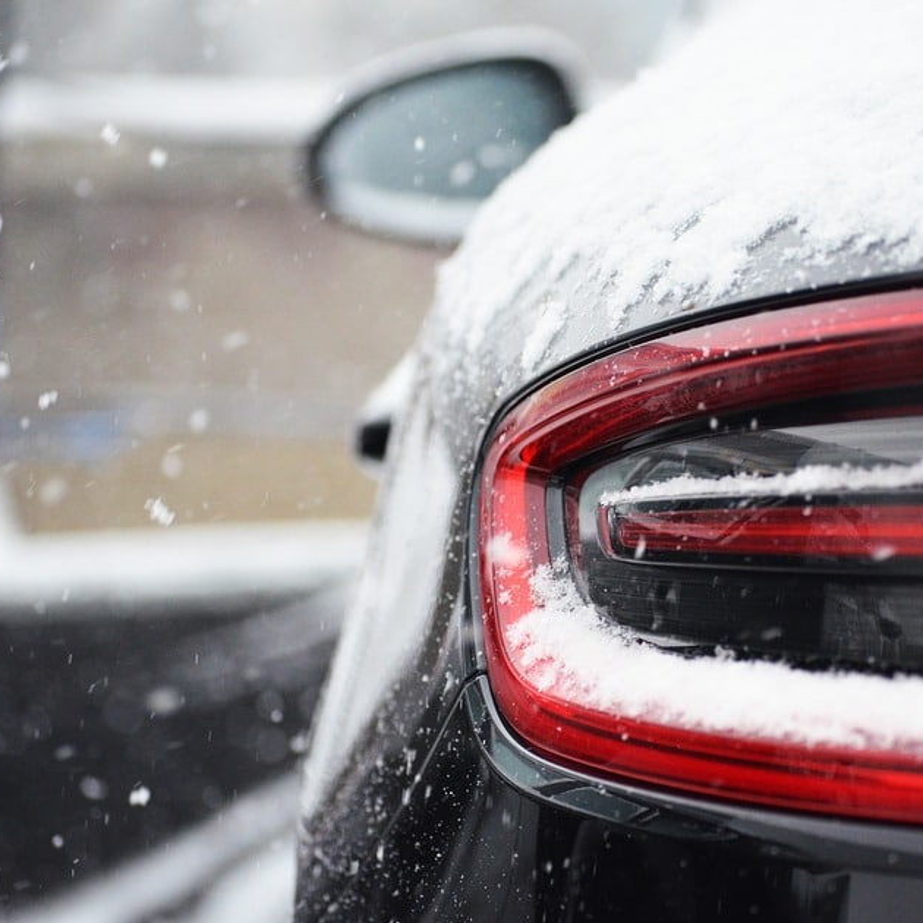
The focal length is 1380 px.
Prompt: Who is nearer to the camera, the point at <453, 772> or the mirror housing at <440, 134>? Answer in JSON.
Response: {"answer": "point at <453, 772>"}

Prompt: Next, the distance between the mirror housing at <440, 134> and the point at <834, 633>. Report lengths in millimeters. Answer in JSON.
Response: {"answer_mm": 511}

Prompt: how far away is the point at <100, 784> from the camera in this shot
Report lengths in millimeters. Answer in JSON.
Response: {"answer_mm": 1299}

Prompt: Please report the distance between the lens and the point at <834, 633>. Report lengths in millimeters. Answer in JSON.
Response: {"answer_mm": 679}

